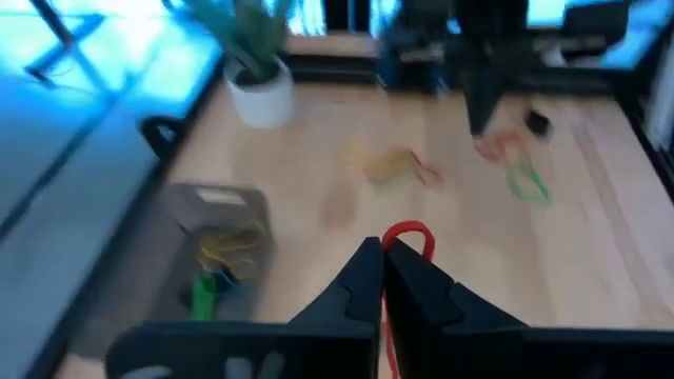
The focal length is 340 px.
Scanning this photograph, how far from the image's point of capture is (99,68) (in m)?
2.292

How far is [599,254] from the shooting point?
1.369 ft

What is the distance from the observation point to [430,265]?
8.3 cm

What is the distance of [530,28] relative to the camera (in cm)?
29.1

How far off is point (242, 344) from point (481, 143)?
1.840 ft

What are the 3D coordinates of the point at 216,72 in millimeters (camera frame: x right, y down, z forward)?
(-237, -232, 651)

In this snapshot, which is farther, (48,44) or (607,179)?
(48,44)

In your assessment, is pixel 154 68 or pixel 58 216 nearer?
pixel 58 216

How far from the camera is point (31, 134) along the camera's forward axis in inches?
74.98

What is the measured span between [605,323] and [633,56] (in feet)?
1.502

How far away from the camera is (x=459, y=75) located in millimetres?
316

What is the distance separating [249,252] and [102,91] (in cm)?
232.0

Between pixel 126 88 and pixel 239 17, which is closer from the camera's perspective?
pixel 239 17

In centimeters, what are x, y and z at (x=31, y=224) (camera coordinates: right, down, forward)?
(-139.7, 14.3, 152.6)

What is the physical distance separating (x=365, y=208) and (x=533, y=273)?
219 millimetres

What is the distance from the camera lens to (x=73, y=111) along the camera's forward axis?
202.1 centimetres

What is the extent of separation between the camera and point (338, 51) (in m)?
0.689

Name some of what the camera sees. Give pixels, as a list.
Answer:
- red band (405, 234)
